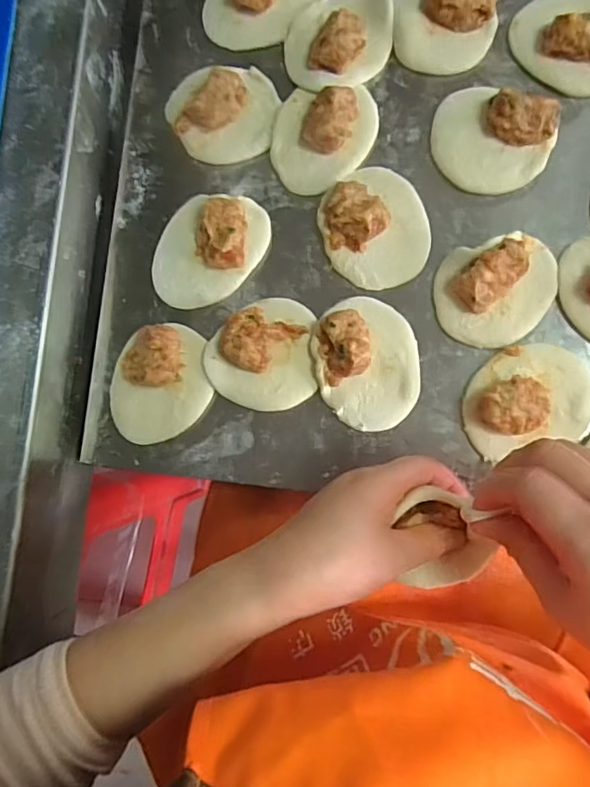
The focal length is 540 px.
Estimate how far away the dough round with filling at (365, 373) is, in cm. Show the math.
Edge pixels: (366, 296), (366, 433)
Physical size ≈ 10.2 cm
Size in the image = 433 − 296 = 137 px
Distance = focal length × physical size ÷ size in the image = 540 × 10.2 ÷ 137 = 40.2 cm
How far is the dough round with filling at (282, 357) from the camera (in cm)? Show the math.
Edge pixels: (202, 361), (312, 362)
Physical size ≈ 8.5 cm
Size in the image = √((312 − 202)² + (362 − 361)²) = 110 px
Distance = focal length × physical size ÷ size in the image = 540 × 8.5 ÷ 110 = 41.7 cm
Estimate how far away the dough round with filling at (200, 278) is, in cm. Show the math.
Edge pixels: (154, 252), (267, 252)
Physical size ≈ 9.0 cm
Size in the image = 267 − 154 = 113 px
Distance = focal length × physical size ÷ size in the image = 540 × 9.0 ÷ 113 = 43.0 cm
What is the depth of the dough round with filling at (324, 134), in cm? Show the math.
Edge pixels: (324, 88), (324, 192)
Physical size ≈ 8.2 cm
Size in the image = 192 − 88 = 104 px
Distance = focal length × physical size ÷ size in the image = 540 × 8.2 ÷ 104 = 42.6 cm
